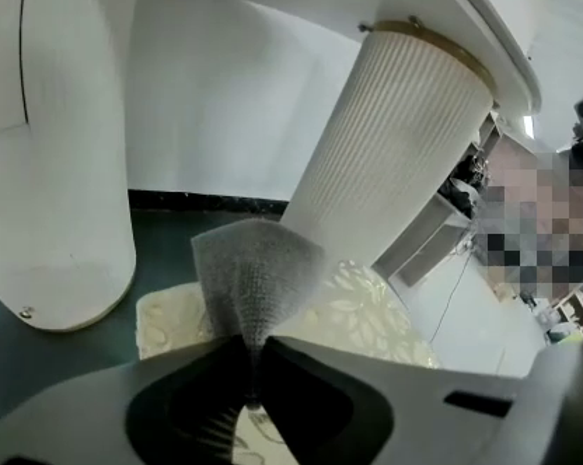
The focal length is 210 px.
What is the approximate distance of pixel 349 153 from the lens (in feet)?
1.263

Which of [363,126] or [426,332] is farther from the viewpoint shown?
[426,332]

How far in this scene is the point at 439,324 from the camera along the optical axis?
1439 mm

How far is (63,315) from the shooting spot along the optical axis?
0.830 feet

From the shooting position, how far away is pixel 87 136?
0.185 metres

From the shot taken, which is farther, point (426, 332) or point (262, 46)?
point (426, 332)

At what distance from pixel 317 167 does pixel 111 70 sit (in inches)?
15.81

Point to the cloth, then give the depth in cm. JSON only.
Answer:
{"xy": [261, 275], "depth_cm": 10.5}

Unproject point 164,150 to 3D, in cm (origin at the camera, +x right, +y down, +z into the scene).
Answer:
(-38.5, -26.1, 55.8)

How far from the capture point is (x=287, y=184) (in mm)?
870

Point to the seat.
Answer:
[366, 303]

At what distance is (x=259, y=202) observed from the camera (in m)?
0.873

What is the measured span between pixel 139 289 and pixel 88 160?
1.274ft

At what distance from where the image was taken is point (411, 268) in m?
1.523

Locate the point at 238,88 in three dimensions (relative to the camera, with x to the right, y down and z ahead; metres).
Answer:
(-0.140, -0.424, 0.539)

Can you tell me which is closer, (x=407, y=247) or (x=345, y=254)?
(x=345, y=254)

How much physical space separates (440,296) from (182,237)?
2077 mm

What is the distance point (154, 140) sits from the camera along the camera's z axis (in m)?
0.523

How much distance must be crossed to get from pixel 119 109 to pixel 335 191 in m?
0.427
